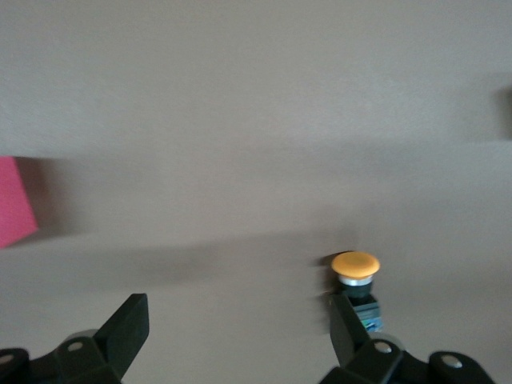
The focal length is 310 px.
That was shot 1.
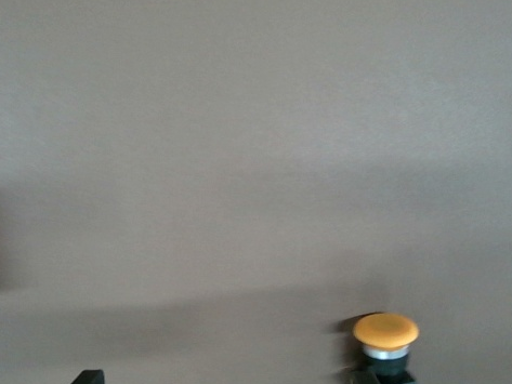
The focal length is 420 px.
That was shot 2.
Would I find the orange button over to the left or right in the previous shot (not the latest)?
Right.

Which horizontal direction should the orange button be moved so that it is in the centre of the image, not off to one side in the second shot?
Left.

